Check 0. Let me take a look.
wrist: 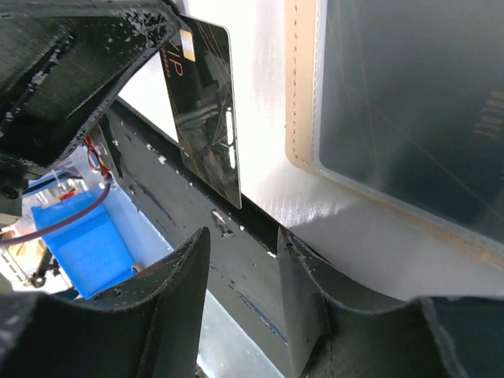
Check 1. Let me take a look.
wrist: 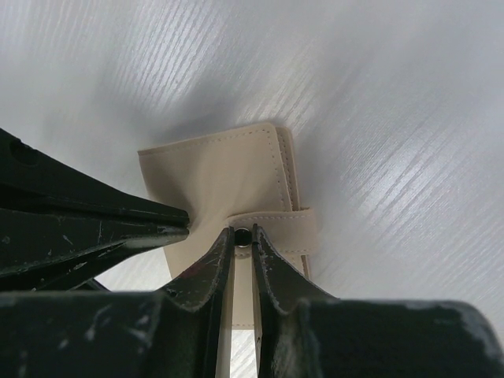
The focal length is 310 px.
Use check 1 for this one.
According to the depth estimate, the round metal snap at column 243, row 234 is 5.1 inches from the camera.
